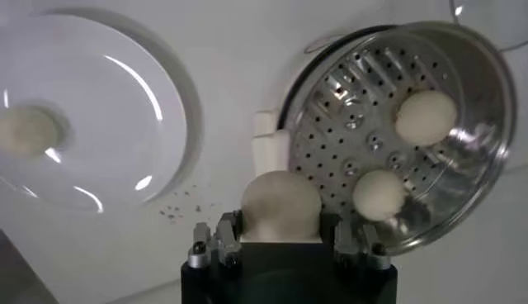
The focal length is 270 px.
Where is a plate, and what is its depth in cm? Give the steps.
Position in the image: (77, 71)
Edges: (93, 21), (93, 211)
Size in the image = 211 - 21 = 190 px
True size: about 32.4 cm
Depth = focal length * true size / size in the image = 270 * 32.4 / 190 = 46.0 cm
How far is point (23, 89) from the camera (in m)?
0.42
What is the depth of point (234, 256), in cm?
14.9
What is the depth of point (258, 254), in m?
0.16
